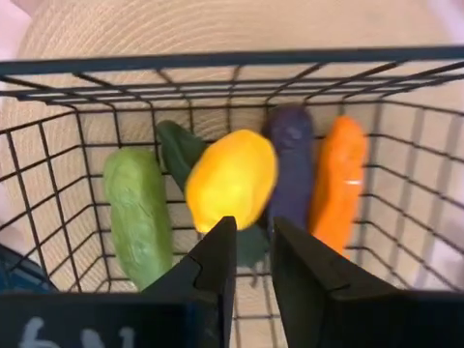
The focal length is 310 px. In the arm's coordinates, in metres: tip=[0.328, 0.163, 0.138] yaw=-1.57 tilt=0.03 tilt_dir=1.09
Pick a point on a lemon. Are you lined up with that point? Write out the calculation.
Lemon: pixel (232, 181)
Where the gripper would land: (244, 159)
Offset right in the image ≈ -0.008 m
Offset up in the image ≈ -0.011 m
Image right, in the arm's axes = (cos(yaw), sin(yaw)) = (cos(-1.57), sin(-1.57)) = (0.001, -1.000)
Image up, in the arm's axes = (-sin(yaw), cos(yaw)) = (1.000, 0.001)
Move = offset right · image right + offset up · image up = -0.008 · (0.001, -1.000) + (-0.011) · (1.000, 0.001) = (-0.011, 0.008) m
Goal = tip + move = (0.328, 0.163) + (-0.011, 0.008) = (0.317, 0.171) m
Length of the move = √((-0.011)² + 0.008²) = 0.014 m
Lined up (within 0.02 m)? 0.014 < 0.02, so yes
